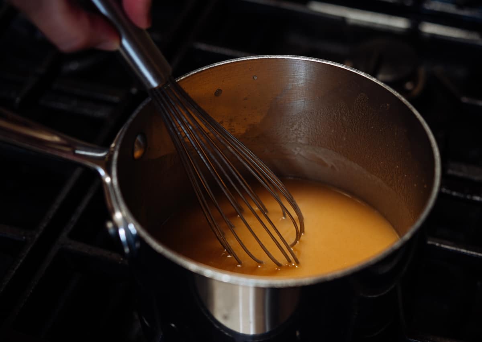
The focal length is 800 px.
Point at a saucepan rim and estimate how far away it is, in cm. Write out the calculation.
Location: (269, 279)
Edges: (124, 216), (438, 182)
Size in the image = √((438 - 124)² + (216 - 182)²) = 316 px
Physical size ≈ 13.9 cm
Distance = focal length × physical size / size in the image = 800 × 13.9 / 316 = 35.2 cm
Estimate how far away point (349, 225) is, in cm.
49.7
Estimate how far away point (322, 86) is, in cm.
46.5
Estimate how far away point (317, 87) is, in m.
0.468
